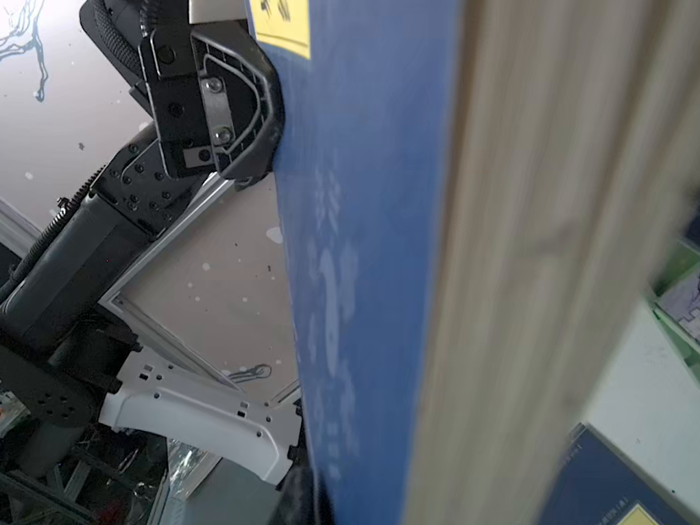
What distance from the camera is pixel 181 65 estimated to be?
0.211 meters

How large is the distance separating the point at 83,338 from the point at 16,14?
1.494ft

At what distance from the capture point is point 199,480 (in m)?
0.896

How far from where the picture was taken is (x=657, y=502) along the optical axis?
376 millimetres

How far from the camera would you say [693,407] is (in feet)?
1.347

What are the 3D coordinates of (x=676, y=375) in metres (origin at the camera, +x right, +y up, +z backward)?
(0.305, -0.097, -0.435)

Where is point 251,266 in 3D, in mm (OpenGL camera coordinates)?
(-166, -3, -789)

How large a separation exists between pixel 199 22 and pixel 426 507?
0.695ft

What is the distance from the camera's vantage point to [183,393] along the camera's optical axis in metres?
0.478

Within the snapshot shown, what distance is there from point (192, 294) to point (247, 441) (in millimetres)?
375

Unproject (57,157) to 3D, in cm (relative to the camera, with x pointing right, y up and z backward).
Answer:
(-43.6, 14.9, -68.6)

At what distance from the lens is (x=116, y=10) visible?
0.852ft

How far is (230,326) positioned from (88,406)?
409 millimetres

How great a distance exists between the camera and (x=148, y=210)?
12.63 inches

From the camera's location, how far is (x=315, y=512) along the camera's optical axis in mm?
96

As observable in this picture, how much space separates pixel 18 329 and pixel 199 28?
31.9 centimetres

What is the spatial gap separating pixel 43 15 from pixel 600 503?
82.1 cm

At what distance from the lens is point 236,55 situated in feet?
0.578
